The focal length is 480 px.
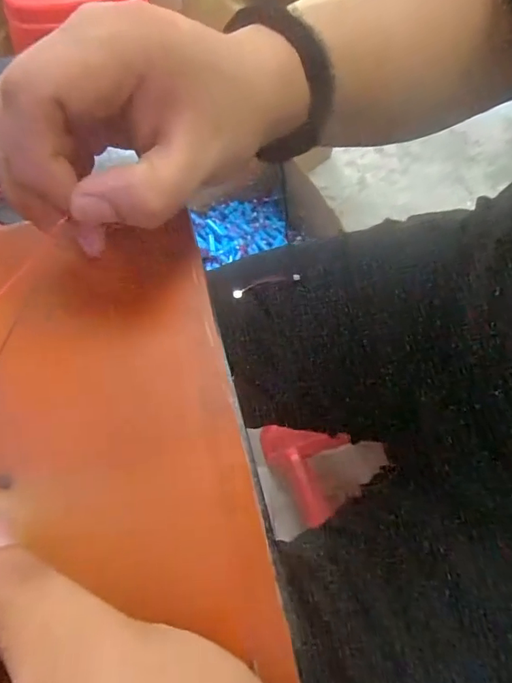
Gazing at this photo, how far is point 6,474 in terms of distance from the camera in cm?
17.1

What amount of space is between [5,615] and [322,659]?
339 millimetres

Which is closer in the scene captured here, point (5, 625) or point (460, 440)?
point (5, 625)

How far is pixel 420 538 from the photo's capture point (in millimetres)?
436

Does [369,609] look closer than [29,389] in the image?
No

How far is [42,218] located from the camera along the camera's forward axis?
0.524ft

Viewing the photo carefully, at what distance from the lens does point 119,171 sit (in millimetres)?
152

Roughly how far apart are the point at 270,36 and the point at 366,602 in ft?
1.339

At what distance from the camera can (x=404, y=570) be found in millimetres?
425

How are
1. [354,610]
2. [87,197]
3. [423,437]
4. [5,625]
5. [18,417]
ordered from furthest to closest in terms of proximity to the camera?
[423,437] → [354,610] → [18,417] → [87,197] → [5,625]

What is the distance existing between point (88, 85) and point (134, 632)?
0.151 meters

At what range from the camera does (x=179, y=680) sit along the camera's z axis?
0.382 feet

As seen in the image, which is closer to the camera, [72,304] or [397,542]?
[72,304]

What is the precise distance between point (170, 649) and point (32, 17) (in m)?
1.010

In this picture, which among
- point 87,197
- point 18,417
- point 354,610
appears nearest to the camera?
point 87,197

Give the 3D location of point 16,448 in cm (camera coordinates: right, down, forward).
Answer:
(-9.1, 3.9, 17.6)

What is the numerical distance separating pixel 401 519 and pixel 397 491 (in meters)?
0.024

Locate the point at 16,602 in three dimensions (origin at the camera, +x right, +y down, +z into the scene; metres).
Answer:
(-0.060, 0.064, 0.120)

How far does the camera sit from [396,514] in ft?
1.472

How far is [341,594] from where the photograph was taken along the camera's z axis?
42.3cm

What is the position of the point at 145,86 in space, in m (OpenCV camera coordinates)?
(-0.036, -0.084, 0.146)

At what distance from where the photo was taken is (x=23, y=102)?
129 millimetres
